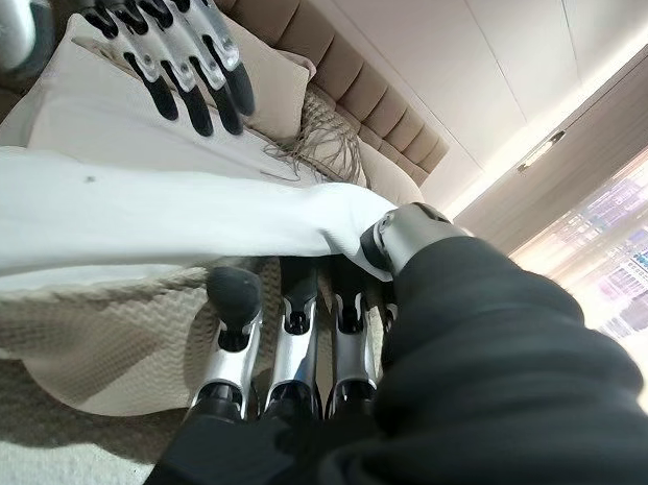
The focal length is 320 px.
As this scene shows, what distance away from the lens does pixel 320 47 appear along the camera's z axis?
1.223 m

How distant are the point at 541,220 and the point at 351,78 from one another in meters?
1.874

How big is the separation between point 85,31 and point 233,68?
0.819 meters

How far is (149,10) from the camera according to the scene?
0.518 feet

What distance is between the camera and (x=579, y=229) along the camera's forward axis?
2208 millimetres

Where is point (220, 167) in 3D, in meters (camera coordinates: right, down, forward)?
(-0.208, -0.152, 0.646)

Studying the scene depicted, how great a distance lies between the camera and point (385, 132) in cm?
161.5

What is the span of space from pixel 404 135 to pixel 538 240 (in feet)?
4.911

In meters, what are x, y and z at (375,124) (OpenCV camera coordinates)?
(0.249, -0.571, 1.558)

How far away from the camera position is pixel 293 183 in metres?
0.892

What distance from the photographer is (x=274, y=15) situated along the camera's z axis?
1093mm

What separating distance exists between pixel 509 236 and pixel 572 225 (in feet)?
1.319

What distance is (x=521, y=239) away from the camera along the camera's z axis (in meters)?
2.497

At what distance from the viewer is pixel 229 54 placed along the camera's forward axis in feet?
0.535

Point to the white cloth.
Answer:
(149, 218)
